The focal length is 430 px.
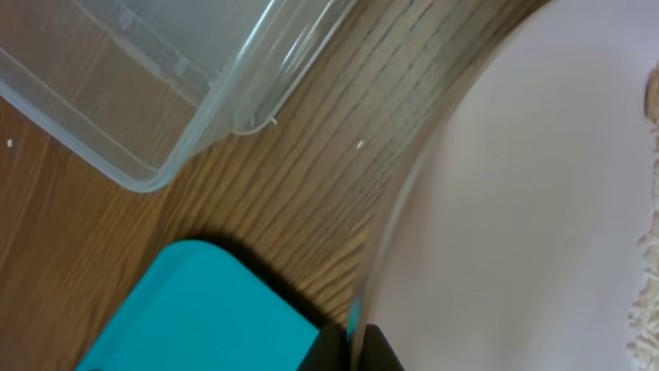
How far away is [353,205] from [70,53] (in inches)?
8.68

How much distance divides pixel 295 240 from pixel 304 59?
127mm

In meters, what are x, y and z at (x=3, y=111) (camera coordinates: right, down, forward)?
(-0.262, -0.060, 0.354)

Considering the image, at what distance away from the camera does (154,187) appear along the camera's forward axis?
0.642ft

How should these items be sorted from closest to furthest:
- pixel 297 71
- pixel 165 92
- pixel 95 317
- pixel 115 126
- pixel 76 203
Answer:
pixel 115 126, pixel 297 71, pixel 165 92, pixel 76 203, pixel 95 317

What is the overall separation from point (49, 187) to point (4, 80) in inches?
7.70

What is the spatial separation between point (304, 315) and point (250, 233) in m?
0.076

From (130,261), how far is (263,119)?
0.191 m

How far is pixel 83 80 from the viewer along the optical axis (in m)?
0.310

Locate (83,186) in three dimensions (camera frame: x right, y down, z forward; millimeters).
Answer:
(-200, 1, 356)

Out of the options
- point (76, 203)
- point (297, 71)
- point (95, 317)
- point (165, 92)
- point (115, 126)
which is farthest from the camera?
point (95, 317)

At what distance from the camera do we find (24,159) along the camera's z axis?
36.5cm

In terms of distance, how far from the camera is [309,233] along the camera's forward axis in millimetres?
305

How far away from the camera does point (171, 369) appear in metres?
0.397

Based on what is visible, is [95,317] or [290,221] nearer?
[290,221]

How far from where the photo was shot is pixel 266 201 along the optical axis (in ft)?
1.006

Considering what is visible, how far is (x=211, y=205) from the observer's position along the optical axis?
1.061 ft

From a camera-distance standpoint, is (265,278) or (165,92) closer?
(165,92)

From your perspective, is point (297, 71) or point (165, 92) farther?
point (165, 92)

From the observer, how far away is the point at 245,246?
32.7cm

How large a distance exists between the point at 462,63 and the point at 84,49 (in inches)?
9.75

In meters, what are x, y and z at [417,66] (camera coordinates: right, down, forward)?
(0.051, -0.068, 0.244)

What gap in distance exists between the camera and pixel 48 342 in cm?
44.4
